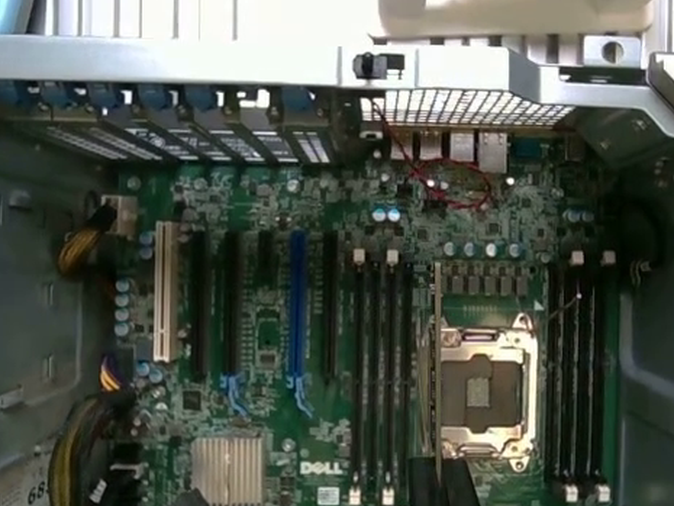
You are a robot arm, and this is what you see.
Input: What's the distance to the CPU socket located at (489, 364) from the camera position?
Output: 0.367 metres
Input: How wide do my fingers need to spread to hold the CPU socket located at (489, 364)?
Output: 0.062 metres
